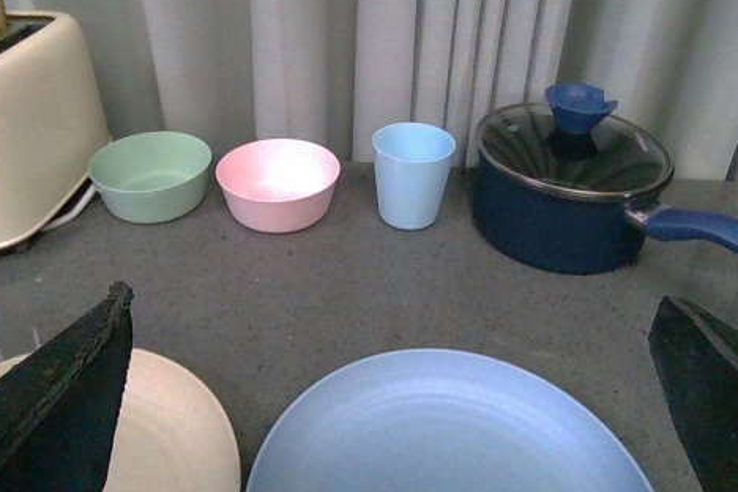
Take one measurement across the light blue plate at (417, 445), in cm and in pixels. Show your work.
Real span ≈ 20.9 cm
Opposite edges: (262, 447), (623, 447)
Span in the image = 623 - 262 = 361 px
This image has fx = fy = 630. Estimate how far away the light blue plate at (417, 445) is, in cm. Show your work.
Distance from the camera = focal length × real span / span in the image = 630 × 20.9 / 361 = 36.5 cm
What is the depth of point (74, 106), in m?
0.61
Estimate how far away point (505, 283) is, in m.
0.52
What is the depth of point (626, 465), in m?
0.35
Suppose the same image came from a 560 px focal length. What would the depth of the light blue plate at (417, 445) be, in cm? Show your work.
Distance from the camera = focal length × real span / span in the image = 560 × 20.9 / 361 = 32.4 cm
